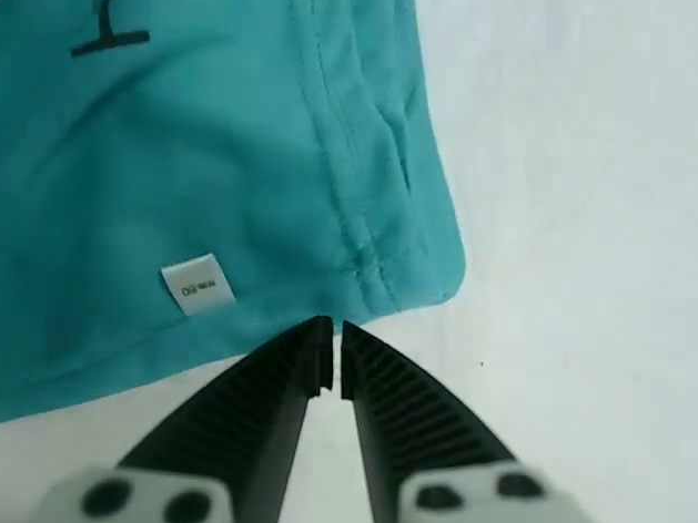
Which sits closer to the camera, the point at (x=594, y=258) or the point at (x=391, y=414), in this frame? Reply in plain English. Looks like the point at (x=391, y=414).
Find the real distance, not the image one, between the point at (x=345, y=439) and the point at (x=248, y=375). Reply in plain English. They're about 8.1 centimetres apart.
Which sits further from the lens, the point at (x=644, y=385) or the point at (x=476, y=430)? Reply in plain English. The point at (x=644, y=385) is farther.
